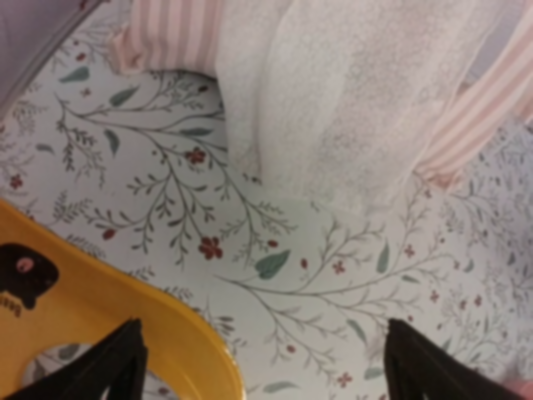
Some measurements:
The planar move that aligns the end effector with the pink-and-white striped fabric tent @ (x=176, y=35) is 6.7 cm to the left and 11.7 cm up.
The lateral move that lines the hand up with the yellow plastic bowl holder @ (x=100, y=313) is 10.2 cm to the left.
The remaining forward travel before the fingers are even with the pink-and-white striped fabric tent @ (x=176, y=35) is 15.6 cm.
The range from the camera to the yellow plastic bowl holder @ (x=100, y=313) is 14.5 cm.
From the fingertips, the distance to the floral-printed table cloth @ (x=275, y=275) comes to 12.4 cm.
